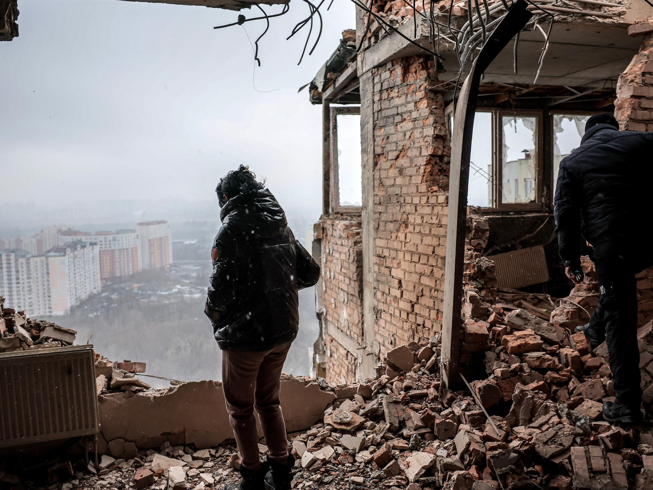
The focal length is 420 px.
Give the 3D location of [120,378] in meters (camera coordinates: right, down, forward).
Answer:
(-1.44, 0.93, 3.04)

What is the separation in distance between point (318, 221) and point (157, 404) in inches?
204

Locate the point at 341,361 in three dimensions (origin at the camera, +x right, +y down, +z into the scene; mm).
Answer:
(273, 2008, 7249)

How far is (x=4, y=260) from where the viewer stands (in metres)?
10.4

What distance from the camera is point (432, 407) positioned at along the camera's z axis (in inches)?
117

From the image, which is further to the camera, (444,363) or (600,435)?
(444,363)

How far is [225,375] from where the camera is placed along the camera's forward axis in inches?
87.6

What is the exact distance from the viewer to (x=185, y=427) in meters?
3.01

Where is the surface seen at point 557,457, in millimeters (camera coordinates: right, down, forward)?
(1229, 1128, 2184)

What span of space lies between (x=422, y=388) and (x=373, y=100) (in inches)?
148

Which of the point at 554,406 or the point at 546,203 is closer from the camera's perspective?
the point at 554,406

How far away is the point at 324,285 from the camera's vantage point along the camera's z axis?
787 cm

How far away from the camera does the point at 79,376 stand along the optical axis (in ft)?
8.97

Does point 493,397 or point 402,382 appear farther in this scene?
point 402,382

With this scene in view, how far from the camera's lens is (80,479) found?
2.71m

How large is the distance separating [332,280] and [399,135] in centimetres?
306

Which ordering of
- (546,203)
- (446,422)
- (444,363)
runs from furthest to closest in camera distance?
(546,203)
(444,363)
(446,422)

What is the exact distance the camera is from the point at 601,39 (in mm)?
4538

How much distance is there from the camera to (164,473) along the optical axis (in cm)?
274

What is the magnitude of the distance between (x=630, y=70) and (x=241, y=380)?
4.46m

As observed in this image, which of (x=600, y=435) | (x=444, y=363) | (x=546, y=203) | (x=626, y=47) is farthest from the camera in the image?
(x=546, y=203)

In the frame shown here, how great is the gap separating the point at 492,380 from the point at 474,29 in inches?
122

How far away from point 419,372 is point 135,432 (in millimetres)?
2149
